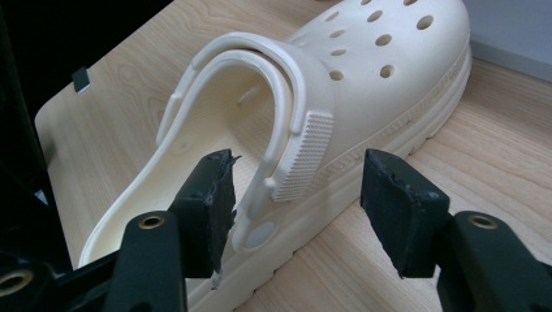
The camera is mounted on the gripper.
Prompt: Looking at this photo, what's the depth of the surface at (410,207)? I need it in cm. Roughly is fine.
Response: 7 centimeters

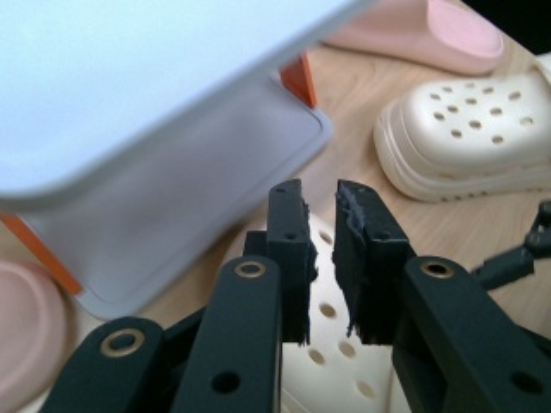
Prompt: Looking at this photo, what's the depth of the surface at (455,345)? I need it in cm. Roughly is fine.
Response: 5 centimeters

